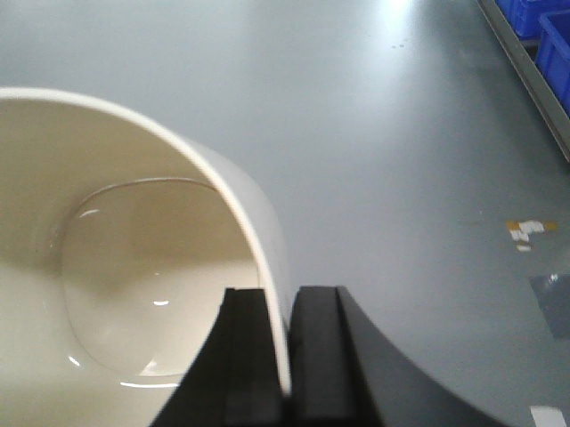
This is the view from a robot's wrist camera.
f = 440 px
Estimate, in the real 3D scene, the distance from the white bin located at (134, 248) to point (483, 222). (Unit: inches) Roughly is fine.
51 inches

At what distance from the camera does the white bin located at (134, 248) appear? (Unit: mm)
175 millimeters

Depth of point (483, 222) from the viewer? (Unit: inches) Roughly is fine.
51 inches

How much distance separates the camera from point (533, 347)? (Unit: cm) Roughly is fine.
107 centimeters

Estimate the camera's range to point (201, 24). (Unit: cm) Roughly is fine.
212 centimeters

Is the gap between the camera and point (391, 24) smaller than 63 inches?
no

